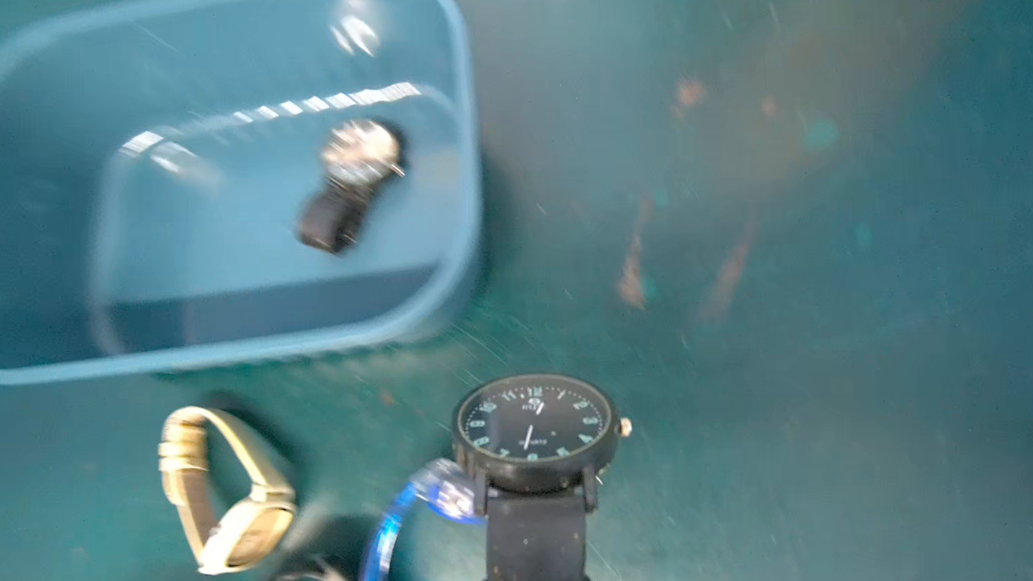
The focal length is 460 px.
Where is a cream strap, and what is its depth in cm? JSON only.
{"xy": [232, 543], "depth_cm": 20.3}
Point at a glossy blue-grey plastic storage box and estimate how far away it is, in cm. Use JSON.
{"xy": [132, 174], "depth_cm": 27.5}
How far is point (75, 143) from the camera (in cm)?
25.2
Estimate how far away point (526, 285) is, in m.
0.241
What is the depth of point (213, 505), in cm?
23.7
